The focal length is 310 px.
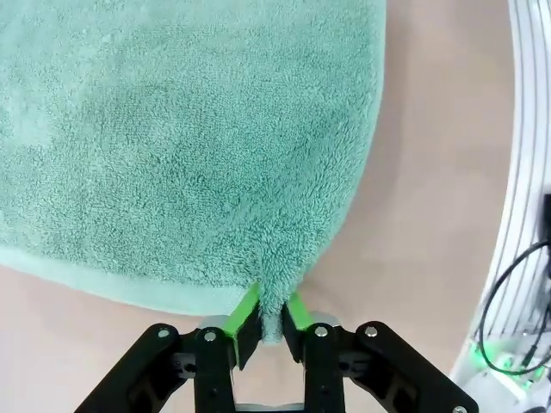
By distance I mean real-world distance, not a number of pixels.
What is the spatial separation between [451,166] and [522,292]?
33.1 centimetres

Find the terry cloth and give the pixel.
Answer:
(190, 146)

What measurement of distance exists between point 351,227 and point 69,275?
19.4 cm

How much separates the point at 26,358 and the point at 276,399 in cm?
23.8

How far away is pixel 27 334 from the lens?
0.200 meters

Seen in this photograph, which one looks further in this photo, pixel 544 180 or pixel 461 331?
pixel 544 180

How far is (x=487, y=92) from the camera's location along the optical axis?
172 mm

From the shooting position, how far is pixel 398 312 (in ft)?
0.645

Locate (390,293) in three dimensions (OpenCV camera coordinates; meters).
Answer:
(0.077, 0.055, 0.194)

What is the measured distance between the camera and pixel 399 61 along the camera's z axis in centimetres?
17.0

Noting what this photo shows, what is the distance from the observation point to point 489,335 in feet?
1.145

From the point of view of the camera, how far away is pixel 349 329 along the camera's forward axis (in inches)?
7.80

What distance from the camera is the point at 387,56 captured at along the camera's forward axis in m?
0.169

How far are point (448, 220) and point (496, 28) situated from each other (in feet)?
0.509

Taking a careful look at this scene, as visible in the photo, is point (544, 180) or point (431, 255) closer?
point (431, 255)

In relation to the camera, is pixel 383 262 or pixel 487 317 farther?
pixel 487 317

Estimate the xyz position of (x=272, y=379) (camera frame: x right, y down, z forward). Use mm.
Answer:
(-1, 122, 204)

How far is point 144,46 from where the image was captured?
0.531 feet
